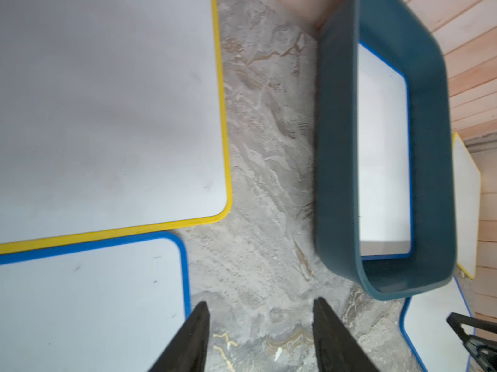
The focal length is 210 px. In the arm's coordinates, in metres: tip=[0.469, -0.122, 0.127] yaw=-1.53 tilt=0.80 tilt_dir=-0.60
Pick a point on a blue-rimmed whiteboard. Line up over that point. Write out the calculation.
Blue-rimmed whiteboard: pixel (89, 305)
Where the gripper would land: (195, 264)
Gap right in the image ≈ -0.073 m
Gap up in the image ≈ -0.018 m
Image right, in the arm's axes = (cos(yaw), sin(yaw)) = (cos(-1.53), sin(-1.53)) = (0.041, -0.999)
Image up, in the arm's axes = (-sin(yaw), cos(yaw)) = (0.999, 0.041)
Move = gap right × image right + gap up × image up = -0.073 × (0.041, -0.999) + (-0.018) × (0.999, 0.041) = (-0.021, 0.072) m
New position = tip + move = (0.469, -0.122) + (-0.021, 0.072) = (0.448, -0.050) m
Length of the move = √((-0.021)² + 0.072²) = 0.075 m
Already lined up (within 0.02 m)? 0.075 ≥ 0.02, so no
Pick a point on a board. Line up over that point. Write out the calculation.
Board: pixel (95, 135)
Where the gripper would land: (195, 264)
Gap right in the image ≈ -0.078 m
Gap up in the image ≈ 0.095 m
Image right, in the arm's axes = (cos(yaw), sin(yaw)) = (cos(-1.53), sin(-1.53)) = (0.041, -0.999)
Image up, in the arm's axes = (-sin(yaw), cos(yaw)) = (0.999, 0.041)
Move = gap right × image right + gap up × image up = -0.078 × (0.041, -0.999) + 0.095 × (0.999, 0.041) = (0.092, 0.082) m
New position = tip + move = (0.469, -0.122) + (0.092, 0.082) = (0.561, -0.040) m
Length of the move = √(0.092² + 0.082²) = 0.123 m
Already lined up (within 0.02 m)? 0.123 ≥ 0.02, so no
